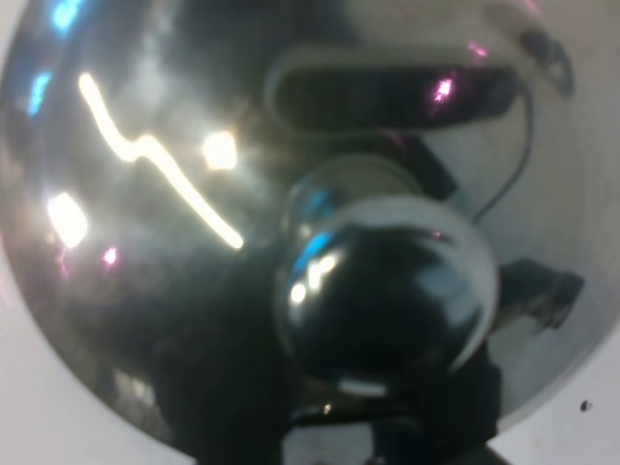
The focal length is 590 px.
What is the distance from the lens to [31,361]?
20.7 cm

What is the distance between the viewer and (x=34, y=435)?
0.214 metres

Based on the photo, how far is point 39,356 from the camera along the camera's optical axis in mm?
207

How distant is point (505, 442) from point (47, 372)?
17.6cm

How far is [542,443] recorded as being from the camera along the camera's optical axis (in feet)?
0.797

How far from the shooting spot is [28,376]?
0.208 m

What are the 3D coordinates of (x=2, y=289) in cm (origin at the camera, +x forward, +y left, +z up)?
(20.1, 10.4, -1.9)

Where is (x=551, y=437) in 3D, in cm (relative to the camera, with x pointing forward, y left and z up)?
(24.3, -9.8, -8.3)

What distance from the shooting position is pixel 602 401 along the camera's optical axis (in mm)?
242

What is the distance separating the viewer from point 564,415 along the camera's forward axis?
241 millimetres

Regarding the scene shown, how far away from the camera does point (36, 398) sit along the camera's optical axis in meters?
0.210

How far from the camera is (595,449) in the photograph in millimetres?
247

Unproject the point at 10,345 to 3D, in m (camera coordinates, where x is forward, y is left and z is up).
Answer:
(0.206, 0.104, -0.039)
